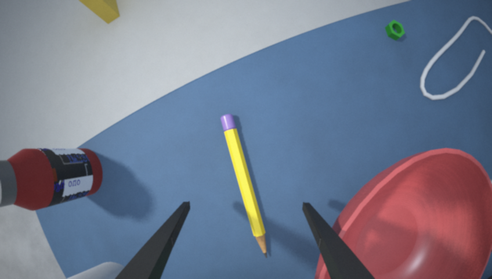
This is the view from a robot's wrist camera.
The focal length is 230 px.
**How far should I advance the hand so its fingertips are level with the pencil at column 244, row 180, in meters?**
About 0.030 meters.

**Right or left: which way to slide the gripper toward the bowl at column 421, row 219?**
I'd say right.

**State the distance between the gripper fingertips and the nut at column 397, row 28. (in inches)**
I'd put it at 8.1 inches.

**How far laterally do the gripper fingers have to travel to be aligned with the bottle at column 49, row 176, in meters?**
Best guess: 0.134 meters to the left.

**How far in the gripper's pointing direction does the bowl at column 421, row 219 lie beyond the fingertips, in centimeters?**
Roughly 1.6 centimeters ahead of the tips.

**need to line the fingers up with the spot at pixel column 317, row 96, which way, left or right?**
For the spot at pixel column 317, row 96, it's right.

